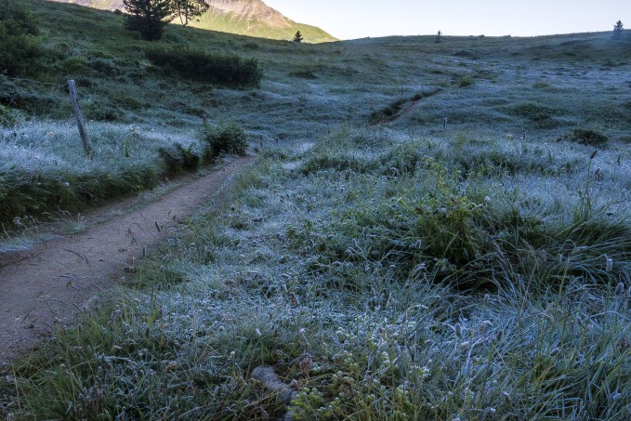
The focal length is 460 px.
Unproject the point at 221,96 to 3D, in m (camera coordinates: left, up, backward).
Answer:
(6.07, 7.40, -29.37)

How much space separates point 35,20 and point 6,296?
89.0ft

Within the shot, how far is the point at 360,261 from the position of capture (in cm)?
397

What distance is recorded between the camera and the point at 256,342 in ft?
8.82

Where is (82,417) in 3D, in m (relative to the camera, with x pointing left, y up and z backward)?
(1.11, -0.98, -2.18)

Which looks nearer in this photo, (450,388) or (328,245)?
(450,388)

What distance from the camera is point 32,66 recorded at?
1989 centimetres

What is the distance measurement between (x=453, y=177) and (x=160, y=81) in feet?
88.7

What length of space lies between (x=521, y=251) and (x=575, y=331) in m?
1.16

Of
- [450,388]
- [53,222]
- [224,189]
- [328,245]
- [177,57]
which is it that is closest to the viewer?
[450,388]

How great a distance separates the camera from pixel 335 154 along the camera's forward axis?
10.4 meters

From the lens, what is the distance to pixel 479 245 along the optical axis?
12.6 ft

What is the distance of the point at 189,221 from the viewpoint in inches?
280

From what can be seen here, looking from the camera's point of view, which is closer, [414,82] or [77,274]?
[77,274]

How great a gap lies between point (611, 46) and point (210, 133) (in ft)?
223

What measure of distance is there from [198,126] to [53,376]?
64.1 ft

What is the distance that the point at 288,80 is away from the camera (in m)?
37.1

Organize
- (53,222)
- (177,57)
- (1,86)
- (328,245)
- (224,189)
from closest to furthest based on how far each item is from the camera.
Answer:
(328,245) → (53,222) → (224,189) → (1,86) → (177,57)

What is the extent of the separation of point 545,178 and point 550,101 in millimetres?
25735

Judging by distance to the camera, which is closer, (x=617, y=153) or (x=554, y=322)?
(x=554, y=322)

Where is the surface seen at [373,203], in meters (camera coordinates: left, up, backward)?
(-0.67, 0.09, -5.37)

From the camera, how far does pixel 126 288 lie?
408 cm

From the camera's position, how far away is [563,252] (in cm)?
380
